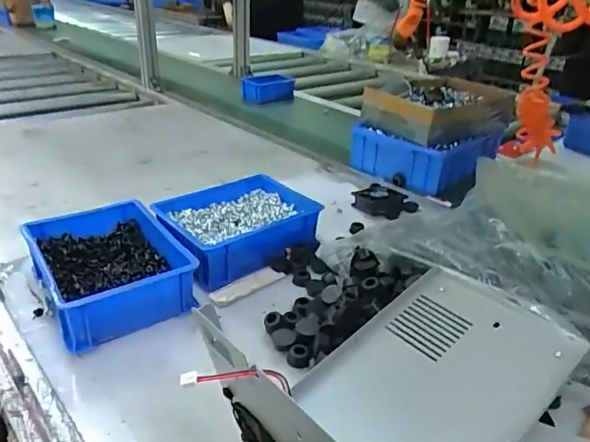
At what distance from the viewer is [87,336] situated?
49.8 cm

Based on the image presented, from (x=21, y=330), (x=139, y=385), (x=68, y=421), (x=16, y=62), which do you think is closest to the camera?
(x=68, y=421)

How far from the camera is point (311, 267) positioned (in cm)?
64.1

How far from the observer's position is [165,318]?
0.534 metres

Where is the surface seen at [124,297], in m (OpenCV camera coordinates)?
(-0.174, 0.079, 0.492)

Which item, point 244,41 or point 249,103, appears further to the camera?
point 244,41

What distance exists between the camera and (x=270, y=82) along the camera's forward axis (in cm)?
150.7

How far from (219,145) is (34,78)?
3.680 ft

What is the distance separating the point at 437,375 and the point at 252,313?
0.713 ft

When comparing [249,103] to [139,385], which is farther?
[249,103]

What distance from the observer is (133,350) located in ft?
1.639

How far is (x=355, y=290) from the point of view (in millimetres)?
534

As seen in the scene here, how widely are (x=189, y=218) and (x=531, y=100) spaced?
788 millimetres

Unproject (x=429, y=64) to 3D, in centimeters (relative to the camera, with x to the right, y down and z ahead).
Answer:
(65.7, -76.6, 234.7)

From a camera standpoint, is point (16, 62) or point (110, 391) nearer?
point (110, 391)

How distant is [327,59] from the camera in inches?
95.54

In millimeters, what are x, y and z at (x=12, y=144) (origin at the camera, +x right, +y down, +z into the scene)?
(-628, -170, 1066)

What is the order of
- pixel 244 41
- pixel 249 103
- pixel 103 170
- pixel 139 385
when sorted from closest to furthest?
1. pixel 139 385
2. pixel 103 170
3. pixel 249 103
4. pixel 244 41

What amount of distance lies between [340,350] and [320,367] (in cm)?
2.7

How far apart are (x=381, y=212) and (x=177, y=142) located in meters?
0.460

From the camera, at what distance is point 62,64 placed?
1802mm

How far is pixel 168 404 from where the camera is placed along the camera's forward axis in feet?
1.444

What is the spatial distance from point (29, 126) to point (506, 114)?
109.1 centimetres
